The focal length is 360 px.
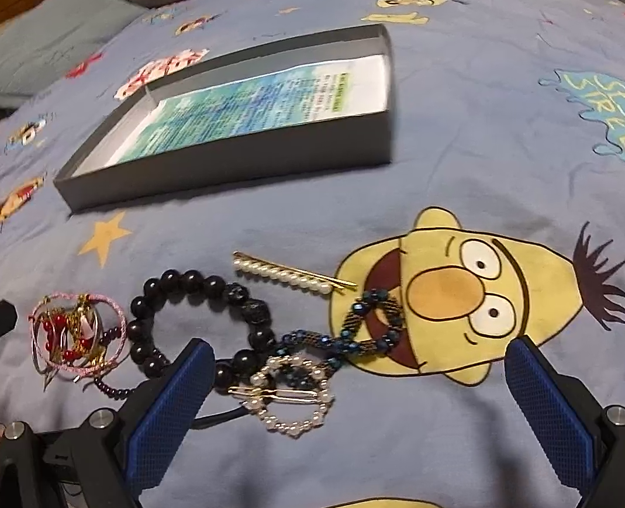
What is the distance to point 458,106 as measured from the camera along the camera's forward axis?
23.9 cm

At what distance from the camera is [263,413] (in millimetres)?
162

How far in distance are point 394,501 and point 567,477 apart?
0.301ft

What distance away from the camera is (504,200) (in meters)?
0.171

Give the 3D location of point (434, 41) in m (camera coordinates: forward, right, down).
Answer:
(0.341, 0.132, -0.243)

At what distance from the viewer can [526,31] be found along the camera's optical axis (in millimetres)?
337

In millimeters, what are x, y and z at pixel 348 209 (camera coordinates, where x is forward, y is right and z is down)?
(192, 19, -24)

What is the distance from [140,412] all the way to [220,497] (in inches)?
4.26

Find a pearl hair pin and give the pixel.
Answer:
(290, 274)

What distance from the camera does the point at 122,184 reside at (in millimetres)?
245

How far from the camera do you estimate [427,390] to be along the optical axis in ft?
0.492

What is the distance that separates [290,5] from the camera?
59.9 centimetres

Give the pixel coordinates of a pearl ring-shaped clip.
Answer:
(293, 400)

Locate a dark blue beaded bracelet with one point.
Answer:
[361,333]

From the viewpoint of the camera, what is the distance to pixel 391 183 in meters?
0.193

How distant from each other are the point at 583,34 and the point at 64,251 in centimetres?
66.0

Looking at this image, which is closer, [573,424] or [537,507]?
[573,424]

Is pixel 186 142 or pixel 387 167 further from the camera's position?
pixel 186 142

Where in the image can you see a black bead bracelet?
[197,321]

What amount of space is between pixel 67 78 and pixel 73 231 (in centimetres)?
66.3
